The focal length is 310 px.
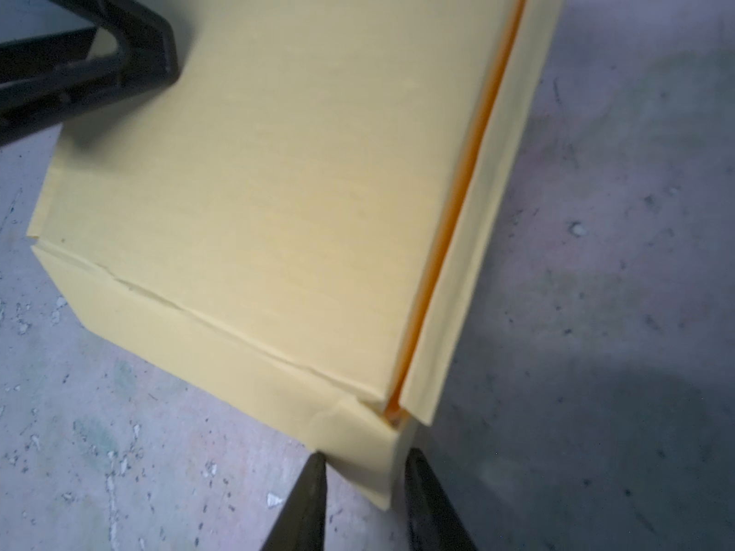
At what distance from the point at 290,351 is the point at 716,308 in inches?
4.46

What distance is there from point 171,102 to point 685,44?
0.16m

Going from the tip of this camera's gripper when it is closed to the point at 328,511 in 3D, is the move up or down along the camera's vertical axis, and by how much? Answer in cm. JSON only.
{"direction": "down", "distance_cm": 2.4}

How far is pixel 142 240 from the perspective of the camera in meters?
0.10

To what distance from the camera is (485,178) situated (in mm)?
70

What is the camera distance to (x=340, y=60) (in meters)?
0.08

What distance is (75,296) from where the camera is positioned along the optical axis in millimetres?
121

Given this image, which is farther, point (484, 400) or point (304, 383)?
point (484, 400)

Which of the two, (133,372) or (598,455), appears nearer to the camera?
(598,455)

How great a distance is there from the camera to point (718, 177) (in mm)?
90

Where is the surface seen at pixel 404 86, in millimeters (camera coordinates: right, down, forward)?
(9, -42, 77)

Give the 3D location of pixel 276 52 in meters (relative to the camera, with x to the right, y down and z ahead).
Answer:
(-0.026, -0.060, 0.091)

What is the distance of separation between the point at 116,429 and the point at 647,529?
20.5 cm

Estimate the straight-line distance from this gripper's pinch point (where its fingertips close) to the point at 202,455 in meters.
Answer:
0.08

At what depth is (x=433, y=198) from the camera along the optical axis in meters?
0.07

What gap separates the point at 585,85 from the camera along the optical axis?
105 mm

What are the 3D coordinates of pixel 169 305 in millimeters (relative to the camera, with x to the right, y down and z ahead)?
(-57, 8, 89)

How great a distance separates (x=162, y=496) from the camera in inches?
5.11

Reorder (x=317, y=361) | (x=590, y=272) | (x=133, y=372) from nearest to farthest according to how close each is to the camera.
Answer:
(x=317, y=361) < (x=590, y=272) < (x=133, y=372)

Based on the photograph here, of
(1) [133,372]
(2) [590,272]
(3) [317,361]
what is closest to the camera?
(3) [317,361]

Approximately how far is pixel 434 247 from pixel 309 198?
0.03 meters

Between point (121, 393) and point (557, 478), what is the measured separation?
18.4 centimetres

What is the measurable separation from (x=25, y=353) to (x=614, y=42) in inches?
12.18

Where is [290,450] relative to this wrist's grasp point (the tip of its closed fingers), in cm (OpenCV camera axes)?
(-2.6, 0.8, 2.3)

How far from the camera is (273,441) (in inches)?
4.63

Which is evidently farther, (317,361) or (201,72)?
(201,72)

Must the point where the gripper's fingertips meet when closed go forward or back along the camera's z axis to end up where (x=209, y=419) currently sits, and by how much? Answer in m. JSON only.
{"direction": "forward", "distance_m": 0.037}
